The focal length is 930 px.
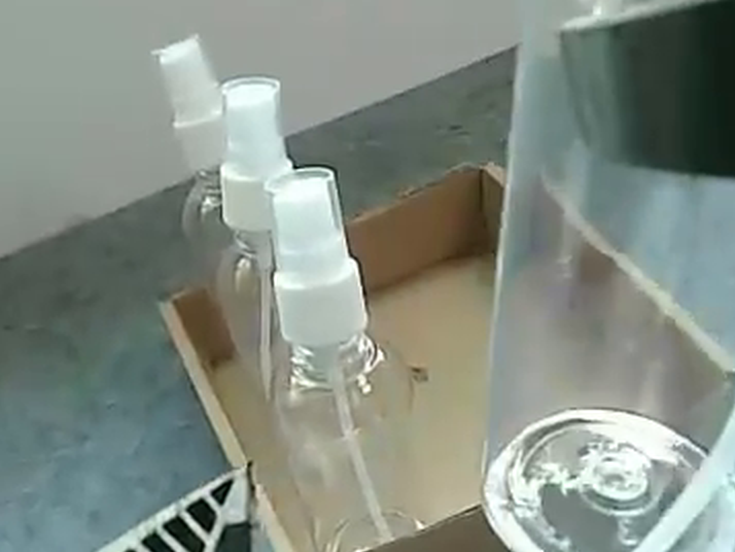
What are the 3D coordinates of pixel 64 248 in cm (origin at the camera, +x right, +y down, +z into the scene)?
(-16.1, -1.5, 48.6)

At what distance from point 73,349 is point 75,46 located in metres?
0.154

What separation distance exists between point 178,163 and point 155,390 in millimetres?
166

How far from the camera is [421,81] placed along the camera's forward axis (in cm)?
55.5

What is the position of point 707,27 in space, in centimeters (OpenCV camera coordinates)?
(2.5, -1.8, 7.2)

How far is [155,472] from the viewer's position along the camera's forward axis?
354 mm

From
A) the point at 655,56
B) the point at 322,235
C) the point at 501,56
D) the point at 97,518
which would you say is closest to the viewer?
the point at 655,56

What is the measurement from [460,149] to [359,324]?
0.879 ft

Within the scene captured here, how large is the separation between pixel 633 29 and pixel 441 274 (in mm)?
335

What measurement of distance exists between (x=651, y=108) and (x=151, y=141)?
0.450 metres

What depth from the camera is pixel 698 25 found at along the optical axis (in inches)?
2.87

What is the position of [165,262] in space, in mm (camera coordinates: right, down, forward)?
(-101, -7, 461)

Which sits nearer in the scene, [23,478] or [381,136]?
[23,478]

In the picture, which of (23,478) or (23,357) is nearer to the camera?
(23,478)

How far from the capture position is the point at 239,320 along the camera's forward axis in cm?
30.7

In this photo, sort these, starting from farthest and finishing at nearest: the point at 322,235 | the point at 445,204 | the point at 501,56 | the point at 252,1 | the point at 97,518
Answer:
1. the point at 501,56
2. the point at 252,1
3. the point at 445,204
4. the point at 97,518
5. the point at 322,235

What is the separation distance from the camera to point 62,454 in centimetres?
37.0

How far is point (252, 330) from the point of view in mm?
305

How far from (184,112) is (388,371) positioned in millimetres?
134

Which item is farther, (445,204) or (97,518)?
(445,204)

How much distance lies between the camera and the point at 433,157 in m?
0.490

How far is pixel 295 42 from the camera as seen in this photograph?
0.511m

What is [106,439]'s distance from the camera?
37.2 centimetres
